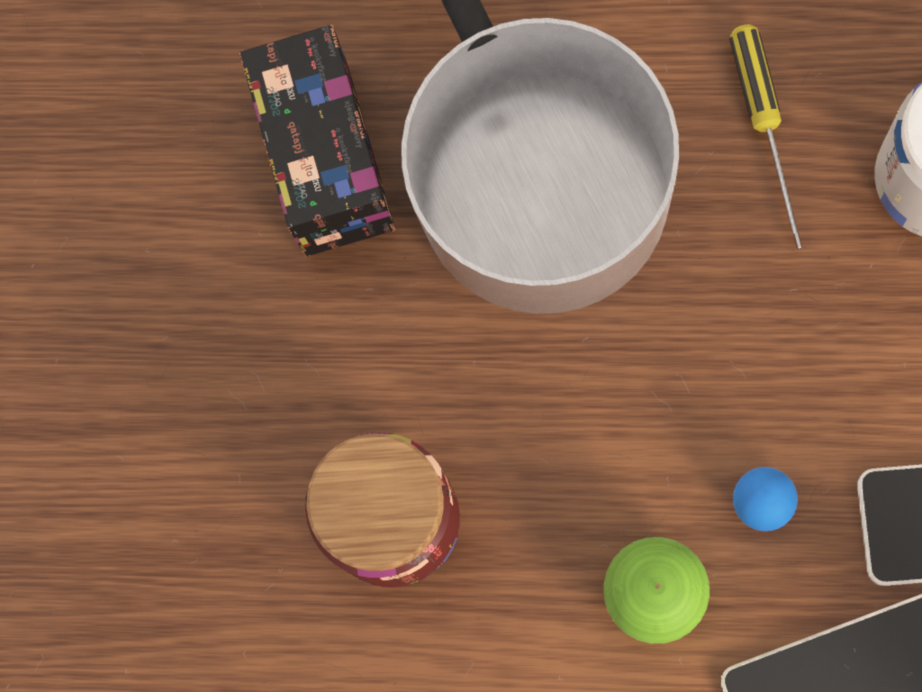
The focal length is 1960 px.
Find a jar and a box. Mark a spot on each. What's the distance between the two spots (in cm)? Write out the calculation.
Jar: pixel (383, 510), depth ≈ 115.2 cm
Box: pixel (317, 141), depth ≈ 122.9 cm
Difference across the image ≈ 22.9 cm
Depth difference = 122.9 − 115.2 = 7.7 cm
Total distance = √(difference across the image² + depth difference²) = √(22.9² + 7.7²) = 24.2 cm
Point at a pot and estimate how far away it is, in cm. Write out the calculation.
Pixel: (539, 160)
Opposite edges: (503, 306), (571, 21)
Apparent size = √((571 − 503)² + (306 − 21)²) = 293 px
True size ≈ 18.5 cm
Distance from the camera = focal length × true size / apparent size = 1960 × 18.5 / 293 = 123.8 cm
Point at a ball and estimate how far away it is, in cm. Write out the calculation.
Pixel: (764, 498)
Opposite edges: (736, 484), (793, 513)
Apparent size = √((793 − 736)² + (513 − 484)²) = 64 px
True size ≈ 3.9 cm
Distance from the camera = focal length × true size / apparent size = 1960 × 3.9 / 64 = 119.4 cm
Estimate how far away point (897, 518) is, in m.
1.229
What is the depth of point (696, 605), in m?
1.187
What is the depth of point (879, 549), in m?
1.226
